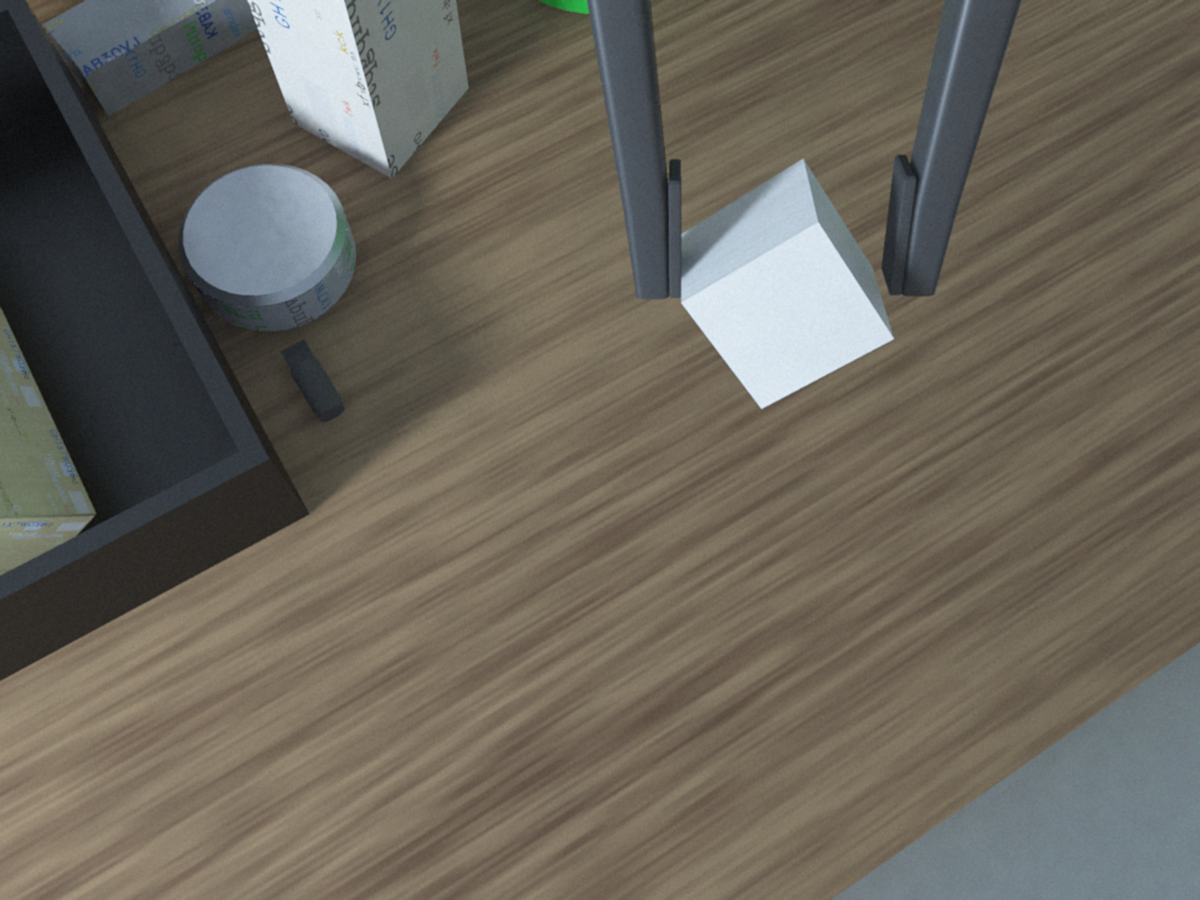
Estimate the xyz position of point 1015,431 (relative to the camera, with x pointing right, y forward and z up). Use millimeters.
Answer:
(211, 564, 9)

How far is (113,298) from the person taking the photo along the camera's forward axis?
0.582m

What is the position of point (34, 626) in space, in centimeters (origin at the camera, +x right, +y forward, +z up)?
(-24.7, 48.4, -7.7)

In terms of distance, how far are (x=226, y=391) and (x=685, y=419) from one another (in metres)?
0.222

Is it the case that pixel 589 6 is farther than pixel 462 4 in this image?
No

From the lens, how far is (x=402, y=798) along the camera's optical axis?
0.494 meters

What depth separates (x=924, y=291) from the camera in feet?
0.700

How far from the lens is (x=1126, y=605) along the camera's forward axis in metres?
0.531

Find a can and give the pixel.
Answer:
[268, 247]

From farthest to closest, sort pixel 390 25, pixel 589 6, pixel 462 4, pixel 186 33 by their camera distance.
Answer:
pixel 462 4, pixel 186 33, pixel 390 25, pixel 589 6

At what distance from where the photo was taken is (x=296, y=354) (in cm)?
56.4

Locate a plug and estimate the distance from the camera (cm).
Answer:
(313,382), 55.5 cm

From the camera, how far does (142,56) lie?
61.2 cm

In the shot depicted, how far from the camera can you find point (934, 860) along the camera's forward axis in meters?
0.411

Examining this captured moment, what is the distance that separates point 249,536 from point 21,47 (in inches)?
11.55

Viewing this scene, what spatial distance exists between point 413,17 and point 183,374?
21.3cm

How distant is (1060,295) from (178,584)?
1.559 feet

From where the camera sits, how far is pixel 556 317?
58.5 centimetres

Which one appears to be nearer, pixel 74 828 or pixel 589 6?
pixel 589 6
